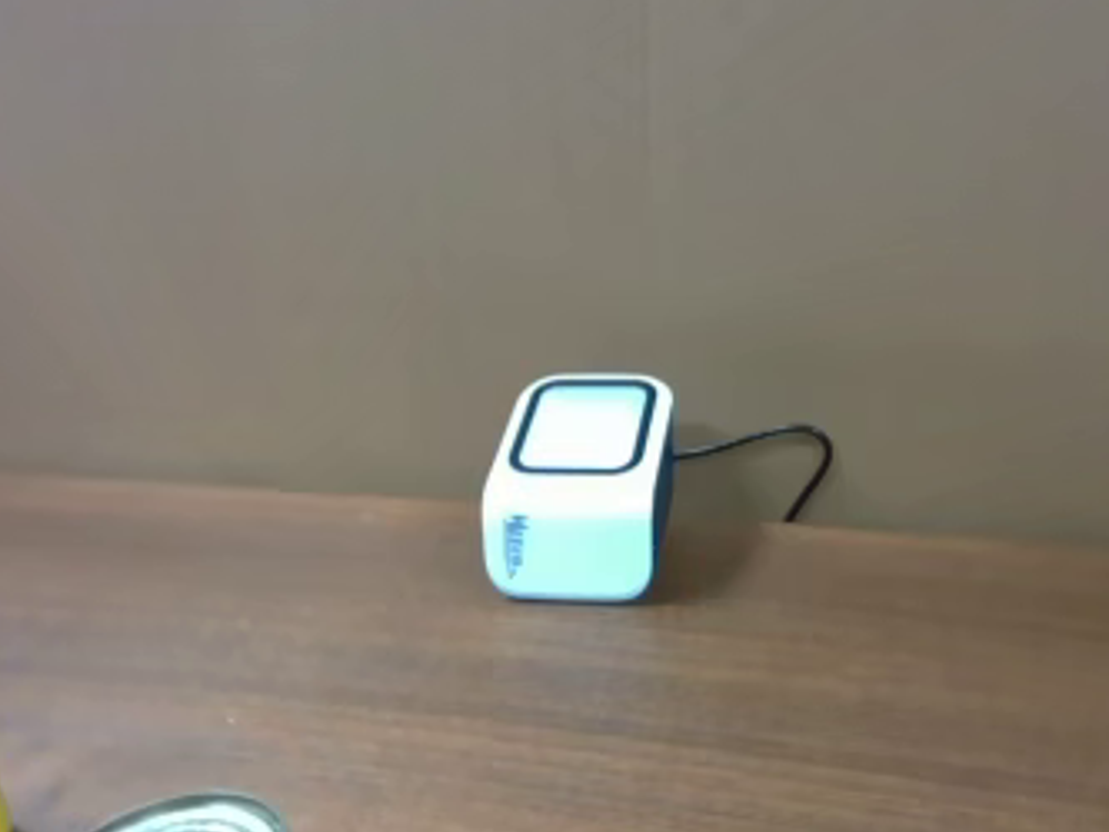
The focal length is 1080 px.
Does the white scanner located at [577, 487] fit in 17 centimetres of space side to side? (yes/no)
yes
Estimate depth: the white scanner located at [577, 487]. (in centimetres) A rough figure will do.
55 centimetres.
